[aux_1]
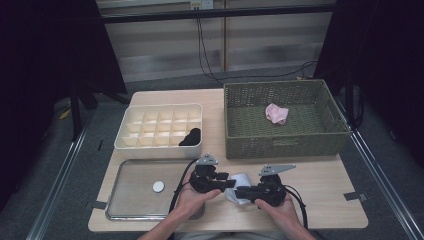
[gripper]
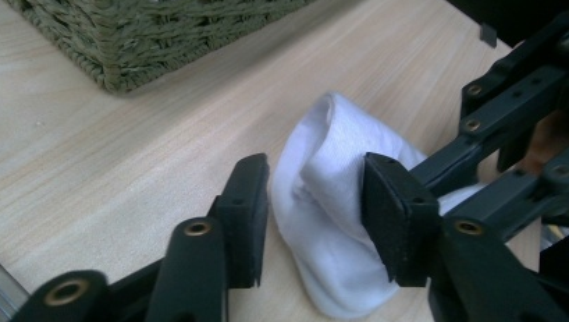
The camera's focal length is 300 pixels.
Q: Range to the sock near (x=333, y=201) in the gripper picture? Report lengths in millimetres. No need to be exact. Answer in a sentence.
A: I'd say 96 mm.
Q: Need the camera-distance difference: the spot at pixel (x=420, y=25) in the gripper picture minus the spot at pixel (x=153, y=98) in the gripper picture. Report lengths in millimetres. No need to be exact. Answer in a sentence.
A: The spot at pixel (x=420, y=25) in the gripper picture is farther by 151 mm.
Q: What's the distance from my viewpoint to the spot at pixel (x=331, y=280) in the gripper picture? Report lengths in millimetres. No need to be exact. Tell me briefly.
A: Looks like 116 mm.
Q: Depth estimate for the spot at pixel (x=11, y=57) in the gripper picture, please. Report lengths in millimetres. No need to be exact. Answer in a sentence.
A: The spot at pixel (x=11, y=57) in the gripper picture sits about 132 mm away.
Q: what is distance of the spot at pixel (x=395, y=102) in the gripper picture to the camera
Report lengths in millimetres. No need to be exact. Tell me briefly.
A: 213 mm or so.
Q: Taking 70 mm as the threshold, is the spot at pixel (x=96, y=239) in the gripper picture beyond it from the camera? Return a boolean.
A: true
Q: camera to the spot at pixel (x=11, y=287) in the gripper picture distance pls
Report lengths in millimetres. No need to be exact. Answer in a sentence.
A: Its depth is about 92 mm.
